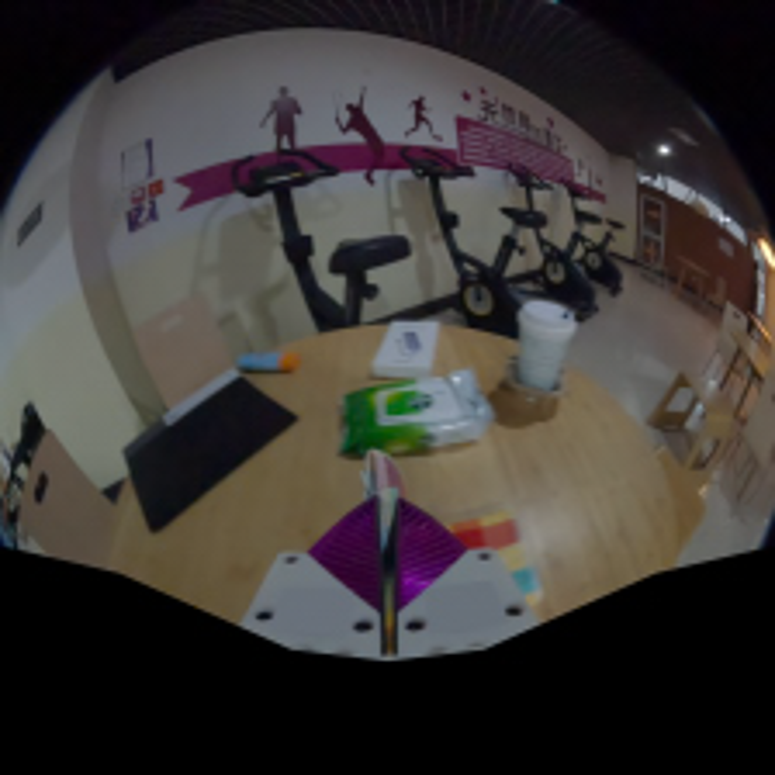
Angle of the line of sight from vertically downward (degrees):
53
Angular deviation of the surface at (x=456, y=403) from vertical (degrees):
86
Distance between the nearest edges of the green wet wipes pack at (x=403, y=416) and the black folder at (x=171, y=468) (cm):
9
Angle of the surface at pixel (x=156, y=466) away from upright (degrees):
86
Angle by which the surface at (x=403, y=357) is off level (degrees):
2
